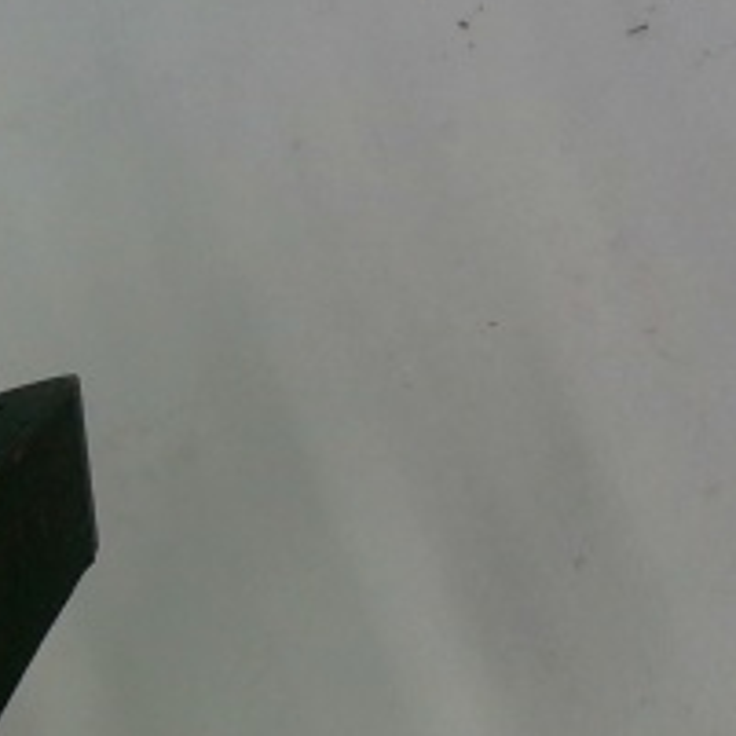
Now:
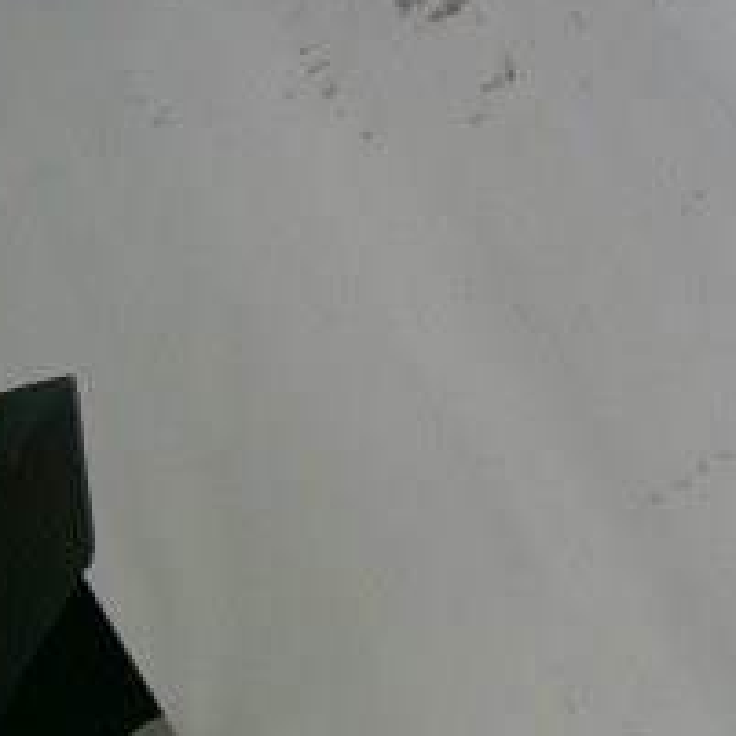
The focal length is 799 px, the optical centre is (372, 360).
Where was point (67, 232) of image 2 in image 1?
out of view
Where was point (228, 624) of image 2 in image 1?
[122, 727]
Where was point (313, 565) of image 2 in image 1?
[263, 665]
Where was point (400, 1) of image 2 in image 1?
out of view
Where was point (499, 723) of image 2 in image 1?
out of view
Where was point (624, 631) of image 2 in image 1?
out of view
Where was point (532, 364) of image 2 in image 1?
[656, 423]
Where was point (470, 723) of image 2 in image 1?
out of view
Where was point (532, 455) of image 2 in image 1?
[630, 564]
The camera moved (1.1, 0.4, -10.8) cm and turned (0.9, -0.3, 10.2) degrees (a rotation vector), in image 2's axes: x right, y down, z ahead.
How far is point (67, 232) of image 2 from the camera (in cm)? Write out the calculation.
Match in image 1: out of view, so can't triangulate
Estimated depth ~ 31.8 cm
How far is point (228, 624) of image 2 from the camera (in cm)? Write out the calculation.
Match in image 1: (122, 727)
Lens distortion: small
Without the rotation = (122, 727) rotated by (-0.9, 0.3, -10.2) degrees = (195, 780)
Parallax in y = 780 - 624 = 156 px
Pixels from centre = 780 - 360 = 420 px
Depth = (focal length * move down - pixels from centre * move ahead) / parallax = (799 * 0.4 - 420 * (-10.8)) / 156 = (319.6 - (-4536)) / 156 = 4855.6 / 156 = 31.1 cm
